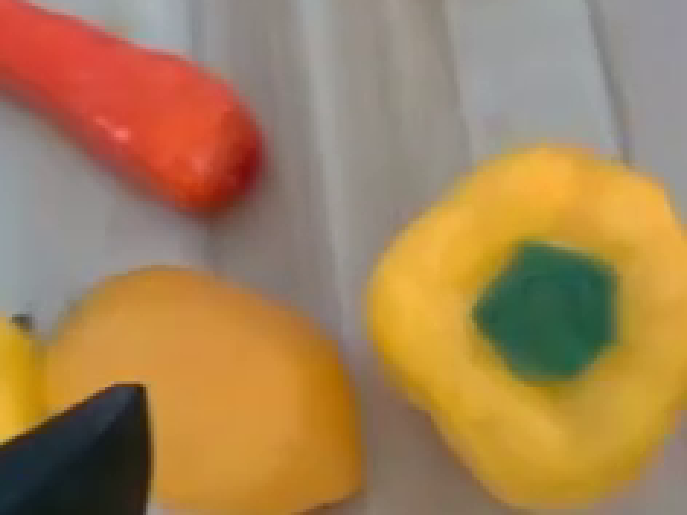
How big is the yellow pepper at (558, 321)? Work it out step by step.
True size ~ 6.6 cm
Opposite edges: (453, 192), (659, 444)
Size in pixels = sqrt((659 - 453)**2 + (444 - 192)**2) = 325 px
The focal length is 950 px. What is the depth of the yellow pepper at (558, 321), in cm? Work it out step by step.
Distance from the camera = focal length * true size / size in pixels = 950 * 6.6 / 325 = 19.3 cm
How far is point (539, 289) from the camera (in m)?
0.189
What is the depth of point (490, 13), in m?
0.291
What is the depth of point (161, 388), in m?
0.208
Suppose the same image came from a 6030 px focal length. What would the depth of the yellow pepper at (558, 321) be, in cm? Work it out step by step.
Distance from the camera = focal length * true size / size in pixels = 6030 * 6.6 / 325 = 122.5 cm
